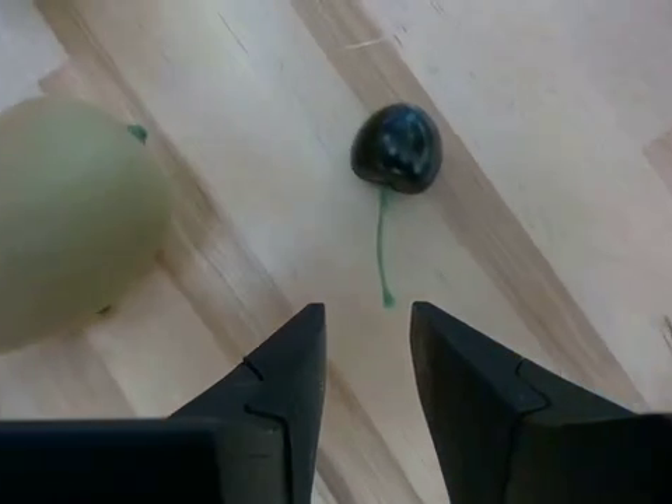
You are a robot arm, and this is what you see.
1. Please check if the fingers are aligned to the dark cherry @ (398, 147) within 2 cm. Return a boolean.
false
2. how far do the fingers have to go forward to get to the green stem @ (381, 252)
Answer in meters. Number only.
0.03
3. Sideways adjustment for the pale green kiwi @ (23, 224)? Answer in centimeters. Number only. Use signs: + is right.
-8
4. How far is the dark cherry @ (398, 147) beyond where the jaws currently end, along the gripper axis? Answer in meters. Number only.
0.03
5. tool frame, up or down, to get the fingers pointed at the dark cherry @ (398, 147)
up
